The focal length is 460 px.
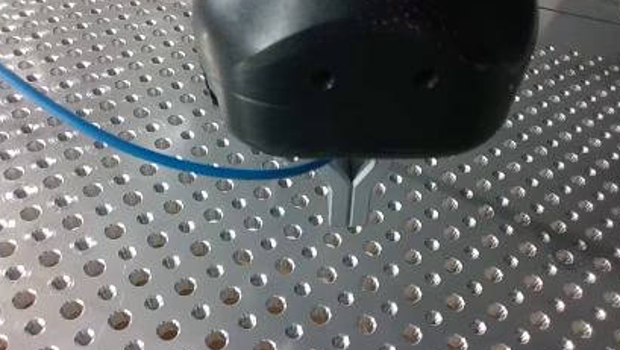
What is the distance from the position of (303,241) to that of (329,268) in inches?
0.73

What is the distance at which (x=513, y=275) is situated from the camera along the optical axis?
220 millimetres

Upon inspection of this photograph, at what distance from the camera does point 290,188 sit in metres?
0.239

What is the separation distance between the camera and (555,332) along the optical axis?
7.94 inches

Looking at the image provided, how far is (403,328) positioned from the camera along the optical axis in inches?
7.68

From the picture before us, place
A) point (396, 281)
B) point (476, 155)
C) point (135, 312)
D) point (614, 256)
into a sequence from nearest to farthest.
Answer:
point (135, 312), point (396, 281), point (614, 256), point (476, 155)

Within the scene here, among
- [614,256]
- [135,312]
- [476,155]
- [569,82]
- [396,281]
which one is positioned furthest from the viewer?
[569,82]

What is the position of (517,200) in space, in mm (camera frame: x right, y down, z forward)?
(114, 14, 253)

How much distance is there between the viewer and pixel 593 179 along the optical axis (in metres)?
0.272

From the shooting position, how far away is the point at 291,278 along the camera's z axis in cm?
20.5

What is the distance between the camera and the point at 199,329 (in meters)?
0.185

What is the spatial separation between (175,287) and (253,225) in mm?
47

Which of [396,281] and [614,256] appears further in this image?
[614,256]

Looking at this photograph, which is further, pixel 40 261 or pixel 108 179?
pixel 108 179

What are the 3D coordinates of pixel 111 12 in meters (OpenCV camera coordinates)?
(-0.137, -0.112, 0.324)

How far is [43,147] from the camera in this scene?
0.238 metres

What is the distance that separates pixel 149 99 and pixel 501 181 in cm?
20.8

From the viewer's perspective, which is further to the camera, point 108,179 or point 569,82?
point 569,82

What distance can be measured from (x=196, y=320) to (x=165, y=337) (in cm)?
1.3

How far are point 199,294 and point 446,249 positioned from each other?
0.119 meters

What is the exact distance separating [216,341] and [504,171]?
7.30 inches

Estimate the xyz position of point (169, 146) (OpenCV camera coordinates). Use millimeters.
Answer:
(-76, -15, 249)

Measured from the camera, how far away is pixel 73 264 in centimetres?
19.7
